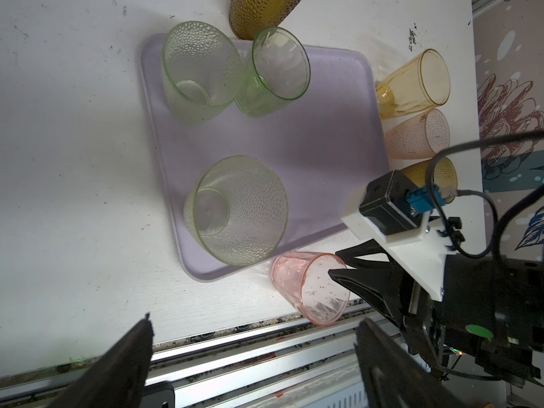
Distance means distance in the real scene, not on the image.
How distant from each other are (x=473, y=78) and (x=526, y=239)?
16.00 inches

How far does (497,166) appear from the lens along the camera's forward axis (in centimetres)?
67.1

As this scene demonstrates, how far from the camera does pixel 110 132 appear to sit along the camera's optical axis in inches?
8.89

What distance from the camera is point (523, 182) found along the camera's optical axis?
0.628m

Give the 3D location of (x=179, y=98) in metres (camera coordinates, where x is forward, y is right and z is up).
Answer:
(0.194, -0.082, 0.087)

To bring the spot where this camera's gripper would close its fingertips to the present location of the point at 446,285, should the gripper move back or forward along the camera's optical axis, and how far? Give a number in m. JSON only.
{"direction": "forward", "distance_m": 0.100}

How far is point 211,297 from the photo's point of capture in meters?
0.275

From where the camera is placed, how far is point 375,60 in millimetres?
448

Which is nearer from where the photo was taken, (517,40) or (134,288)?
(134,288)

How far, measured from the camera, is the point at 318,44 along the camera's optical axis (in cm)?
37.6

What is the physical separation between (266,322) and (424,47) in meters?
0.630

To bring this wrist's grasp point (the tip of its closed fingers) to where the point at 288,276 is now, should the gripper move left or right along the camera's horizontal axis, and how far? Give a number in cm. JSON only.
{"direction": "right", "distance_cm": 2.6}

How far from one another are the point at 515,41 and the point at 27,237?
1.049 meters

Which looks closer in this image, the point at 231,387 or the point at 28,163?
the point at 28,163

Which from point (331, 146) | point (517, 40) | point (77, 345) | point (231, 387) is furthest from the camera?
point (517, 40)

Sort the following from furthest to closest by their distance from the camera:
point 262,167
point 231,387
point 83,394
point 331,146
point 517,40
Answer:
point 517,40 > point 331,146 > point 231,387 > point 262,167 > point 83,394

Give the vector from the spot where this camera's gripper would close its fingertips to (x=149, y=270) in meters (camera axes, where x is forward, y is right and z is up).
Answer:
(0.147, -0.125, -0.019)

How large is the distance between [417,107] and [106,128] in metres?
0.441

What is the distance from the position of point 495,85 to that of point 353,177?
60.6 centimetres

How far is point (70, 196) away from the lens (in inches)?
8.18

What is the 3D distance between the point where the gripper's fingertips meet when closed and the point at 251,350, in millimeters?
244

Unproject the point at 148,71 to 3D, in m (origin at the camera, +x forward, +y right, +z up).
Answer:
(0.243, -0.139, 0.138)

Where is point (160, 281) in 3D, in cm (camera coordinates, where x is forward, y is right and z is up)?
(24.7, -12.4, -7.9)

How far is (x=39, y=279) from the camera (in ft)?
0.640

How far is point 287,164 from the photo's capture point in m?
0.334

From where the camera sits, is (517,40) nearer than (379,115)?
No

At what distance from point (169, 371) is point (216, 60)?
0.320m
